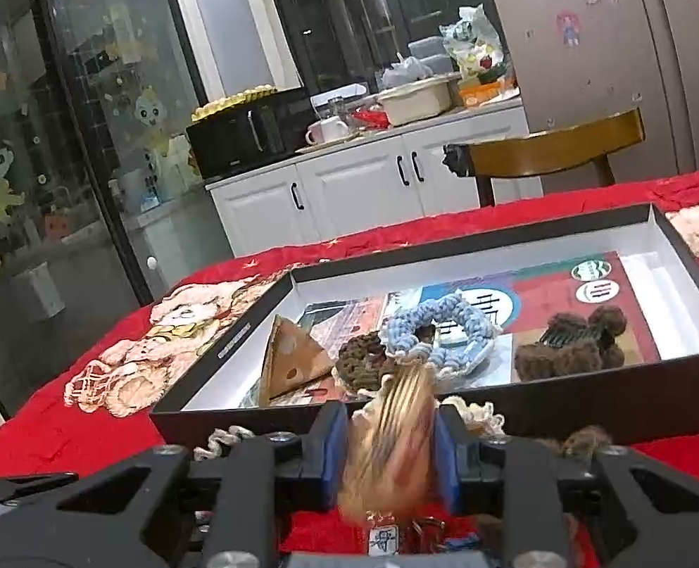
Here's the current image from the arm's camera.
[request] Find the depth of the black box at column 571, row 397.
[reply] Approximately 7.9in
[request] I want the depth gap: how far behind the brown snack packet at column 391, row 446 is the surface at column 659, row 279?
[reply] Approximately 7.2in
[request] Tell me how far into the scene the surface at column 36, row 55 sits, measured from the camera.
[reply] Approximately 61.9in
